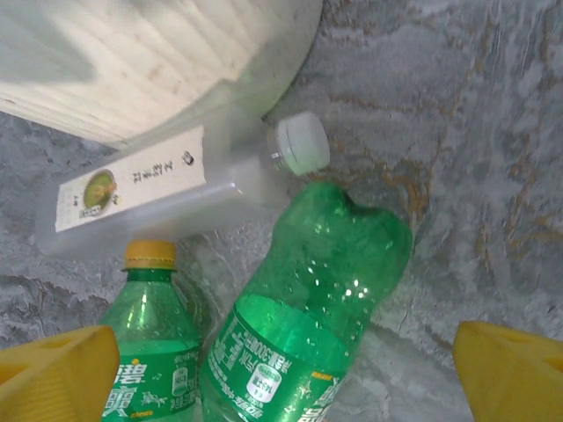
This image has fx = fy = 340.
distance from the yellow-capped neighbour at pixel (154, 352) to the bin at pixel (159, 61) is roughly 14.5 centimeters
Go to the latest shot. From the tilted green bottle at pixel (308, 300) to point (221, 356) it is 4.5 centimeters.
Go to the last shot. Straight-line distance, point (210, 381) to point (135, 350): 5.5 centimeters.
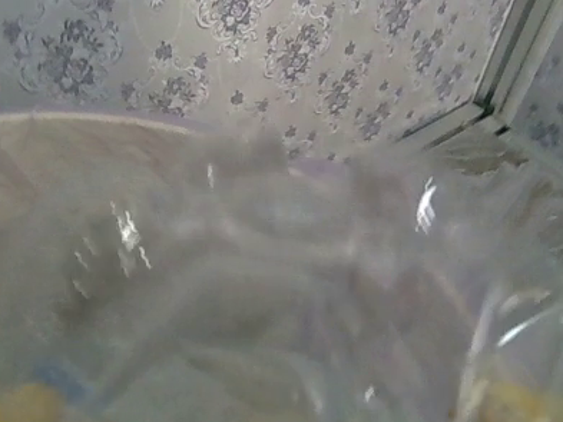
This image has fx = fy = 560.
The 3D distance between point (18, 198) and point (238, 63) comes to 23.5 centimeters.
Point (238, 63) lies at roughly 40.3 centimeters from the camera.
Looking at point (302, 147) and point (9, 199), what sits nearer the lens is point (9, 199).
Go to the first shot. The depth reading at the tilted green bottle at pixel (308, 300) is 14.0 centimeters.
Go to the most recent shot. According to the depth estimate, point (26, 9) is 27.8 centimeters from the camera.
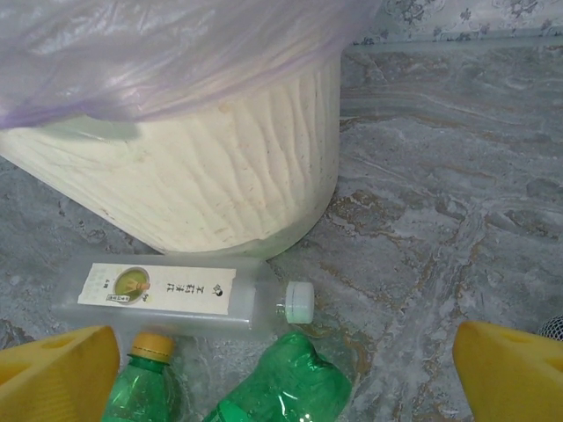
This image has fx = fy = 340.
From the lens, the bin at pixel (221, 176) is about 18.6 centimeters away.
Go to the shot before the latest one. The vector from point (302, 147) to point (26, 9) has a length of 29.7 centimeters.
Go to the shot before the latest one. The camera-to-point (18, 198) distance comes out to 20.1 centimeters.
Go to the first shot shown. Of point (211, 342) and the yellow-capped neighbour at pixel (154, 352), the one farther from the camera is point (211, 342).
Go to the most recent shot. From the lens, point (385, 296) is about 27.5 centimeters away.
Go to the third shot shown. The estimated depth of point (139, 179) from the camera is 16.9 centimeters.
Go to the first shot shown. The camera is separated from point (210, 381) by 14.3 centimeters.
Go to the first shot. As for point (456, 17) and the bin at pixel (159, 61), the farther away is point (456, 17).
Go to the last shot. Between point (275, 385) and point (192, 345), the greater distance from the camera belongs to point (192, 345).
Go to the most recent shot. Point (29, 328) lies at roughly 32.4 centimeters from the camera.
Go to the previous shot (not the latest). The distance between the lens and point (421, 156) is 61.1 centimeters.
